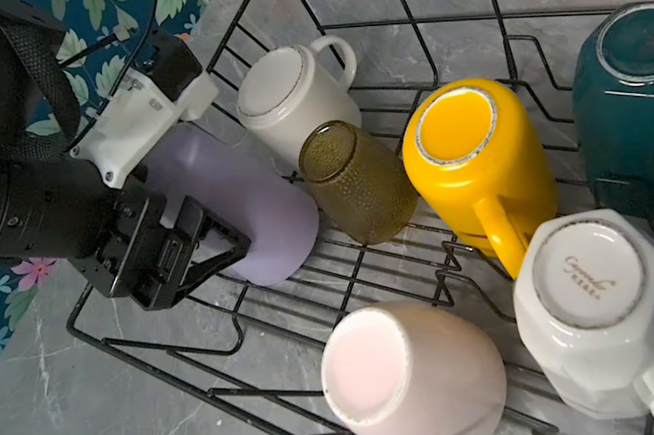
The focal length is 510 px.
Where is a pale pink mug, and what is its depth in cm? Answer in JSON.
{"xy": [407, 376], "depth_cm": 24.4}
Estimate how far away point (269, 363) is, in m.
0.439
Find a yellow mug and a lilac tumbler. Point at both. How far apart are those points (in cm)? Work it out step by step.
Yellow mug: pixel (475, 155), depth ≈ 28.5 cm
Lilac tumbler: pixel (234, 194), depth ≈ 38.0 cm
Gap in the image plane ≈ 16.6 cm
Depth gap = 38.0 − 28.5 = 9.5 cm
Distance = √(gap in the image plane² + depth gap²) = √(16.6² + 9.5²) = 19.1 cm
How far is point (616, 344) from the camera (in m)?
0.203
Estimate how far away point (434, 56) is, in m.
0.518
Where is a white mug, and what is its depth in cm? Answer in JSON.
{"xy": [597, 315], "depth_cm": 21.0}
